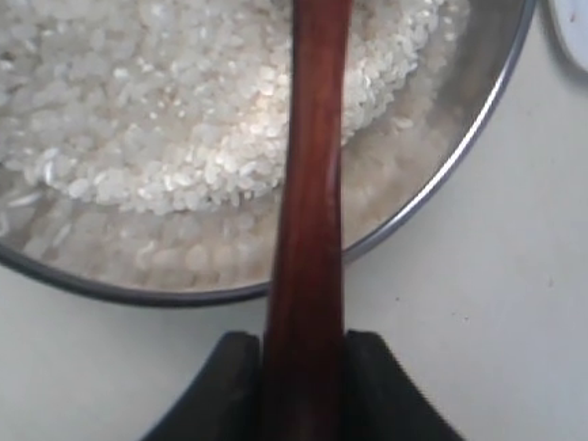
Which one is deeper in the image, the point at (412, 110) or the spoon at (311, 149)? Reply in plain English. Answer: The more distant is the point at (412, 110).
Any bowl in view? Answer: yes
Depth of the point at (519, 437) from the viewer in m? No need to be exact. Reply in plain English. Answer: Roughly 0.32 meters.
